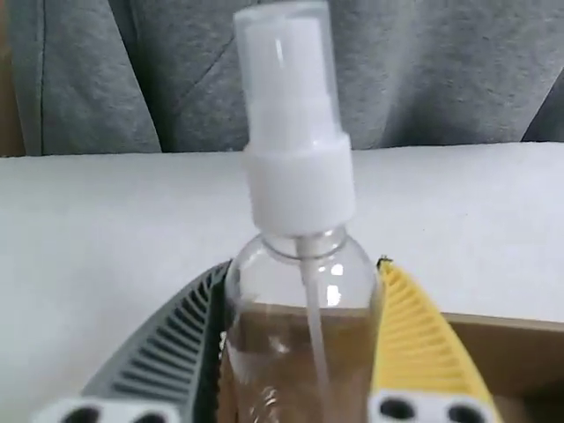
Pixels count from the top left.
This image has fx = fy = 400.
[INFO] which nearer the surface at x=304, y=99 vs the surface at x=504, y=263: surface at x=304, y=99
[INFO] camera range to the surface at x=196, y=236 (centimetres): 26
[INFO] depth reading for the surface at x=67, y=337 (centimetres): 20
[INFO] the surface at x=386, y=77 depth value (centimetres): 33
